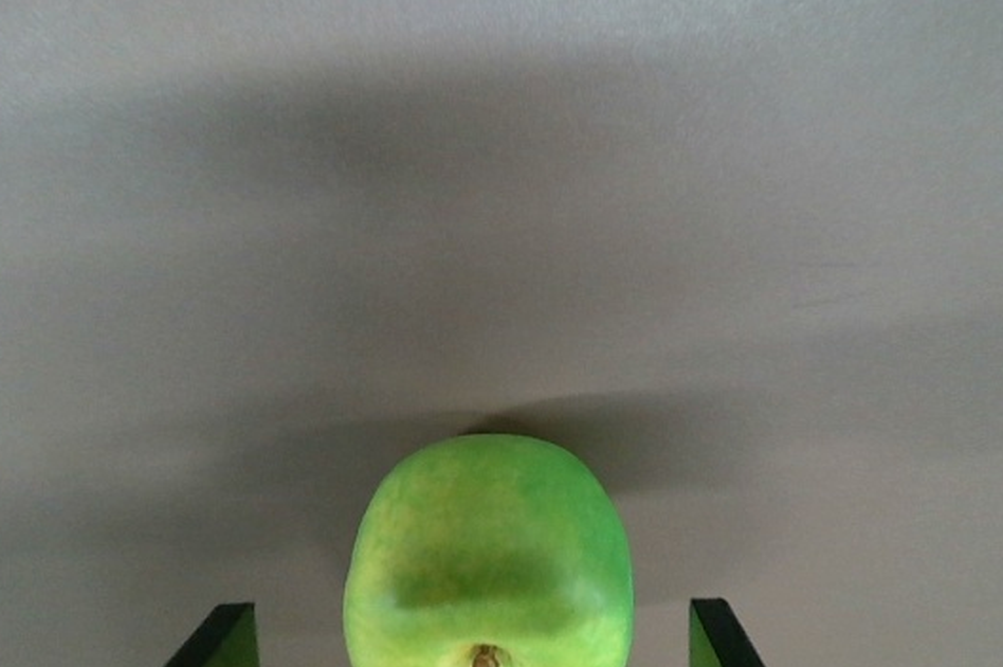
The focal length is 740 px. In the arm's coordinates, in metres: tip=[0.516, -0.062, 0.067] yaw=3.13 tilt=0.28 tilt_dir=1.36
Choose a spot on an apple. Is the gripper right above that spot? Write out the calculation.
Apple: pixel (490, 609)
Where the gripper would land: (478, 580)
Gap right in the image ~ 0.003 m
Gap up in the image ~ -0.007 m
Image right, in the arm's axes = (cos(yaw), sin(yaw)) = (cos(3.13), sin(3.13)) = (-1.000, 0.012)
Image up, in the arm's axes = (-sin(yaw), cos(yaw)) = (-0.012, -1.000)
Move = gap right * image right + gap up * image up = 0.003 * (-1.000, 0.012) + (-0.007) * (-0.012, -1.000) = (-0.003, 0.007) m
Target = tip + move = (0.516, -0.062) + (-0.003, 0.007) = (0.513, -0.055) m
Distance to move = sqrt((-0.003)**2 + 0.007**2) = 0.008 m
Lined up (within 0.02 m)? 0.008 < 0.02, so yes
